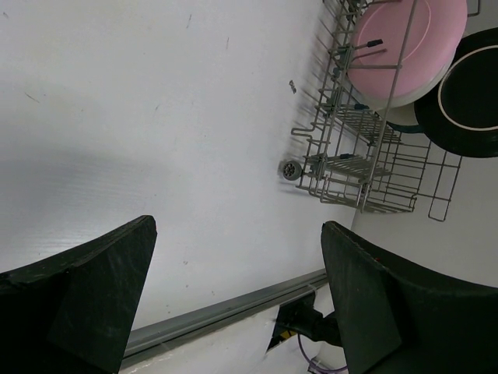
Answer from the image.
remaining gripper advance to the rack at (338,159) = 29 centimeters
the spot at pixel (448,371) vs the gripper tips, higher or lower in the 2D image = Lower
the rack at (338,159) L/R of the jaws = Right
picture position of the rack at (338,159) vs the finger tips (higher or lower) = Higher
